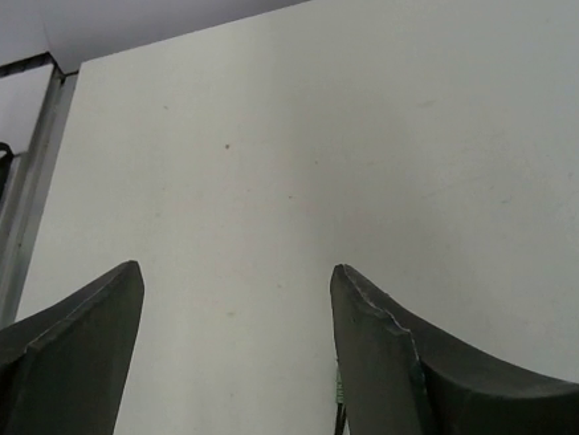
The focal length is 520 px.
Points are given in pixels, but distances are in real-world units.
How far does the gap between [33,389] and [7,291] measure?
1.545ft

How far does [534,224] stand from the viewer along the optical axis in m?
0.414

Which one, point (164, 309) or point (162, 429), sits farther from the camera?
point (164, 309)

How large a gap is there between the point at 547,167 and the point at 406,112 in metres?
0.142

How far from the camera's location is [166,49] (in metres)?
0.697

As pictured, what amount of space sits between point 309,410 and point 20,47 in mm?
665

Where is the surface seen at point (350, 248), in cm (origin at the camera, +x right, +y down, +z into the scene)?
(5.0, 2.6, 43.4)

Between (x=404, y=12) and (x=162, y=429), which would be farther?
(x=404, y=12)

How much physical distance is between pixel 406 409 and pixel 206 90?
1.902ft

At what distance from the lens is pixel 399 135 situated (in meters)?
0.505

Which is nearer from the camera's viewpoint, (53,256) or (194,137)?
(53,256)

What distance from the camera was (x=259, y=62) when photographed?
2.069 ft

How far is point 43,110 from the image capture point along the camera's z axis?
2.206 feet

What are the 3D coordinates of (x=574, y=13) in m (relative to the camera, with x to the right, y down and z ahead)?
(0.303, -0.216, 0.568)

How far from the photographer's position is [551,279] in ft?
1.258

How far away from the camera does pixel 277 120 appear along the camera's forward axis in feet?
1.827

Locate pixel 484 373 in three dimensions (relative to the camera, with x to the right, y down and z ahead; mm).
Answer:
(28, 22, 75)

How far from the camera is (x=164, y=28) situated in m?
0.734

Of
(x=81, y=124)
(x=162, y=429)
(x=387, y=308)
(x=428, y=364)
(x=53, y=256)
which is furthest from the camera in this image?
(x=81, y=124)

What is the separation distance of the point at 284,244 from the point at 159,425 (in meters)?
0.175

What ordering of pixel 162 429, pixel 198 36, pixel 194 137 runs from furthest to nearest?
pixel 198 36
pixel 194 137
pixel 162 429

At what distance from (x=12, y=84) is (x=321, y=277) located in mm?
574

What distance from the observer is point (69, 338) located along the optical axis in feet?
0.301
